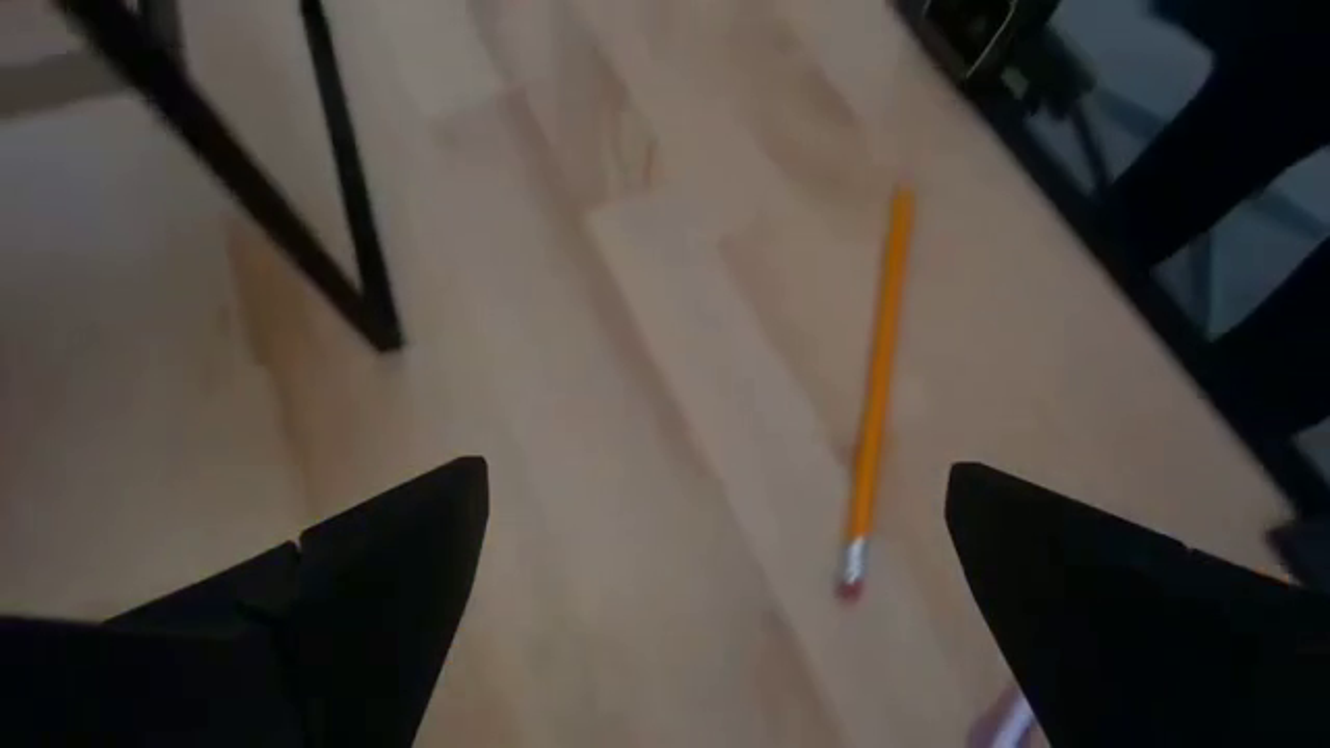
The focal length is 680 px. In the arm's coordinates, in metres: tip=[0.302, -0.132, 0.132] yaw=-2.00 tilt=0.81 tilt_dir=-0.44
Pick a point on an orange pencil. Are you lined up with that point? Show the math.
Orange pencil: pixel (878, 395)
Where the gripper would land if lowered straight down: (695, 613)
Gap right in the picture ≈ 0.073 m
Gap up in the picture ≈ 0.082 m
Picture right, in the arm's axes = (cos(yaw), sin(yaw)) = (cos(-2.00), sin(-2.00)) = (-0.416, -0.909)
Picture up, in the arm's axes = (-sin(yaw), cos(yaw)) = (0.909, -0.416)
Move = gap right × picture right + gap up × picture up = 0.073 × (-0.416, -0.909) + 0.082 × (0.909, -0.416) = (0.044, -0.100) m
Target = tip + move = (0.302, -0.132) + (0.044, -0.100) = (0.346, -0.232) m
Length of the move = √(0.044² + (-0.100)²) = 0.109 m
Lined up (within 0.02 m)? 0.109 ≥ 0.02, so no
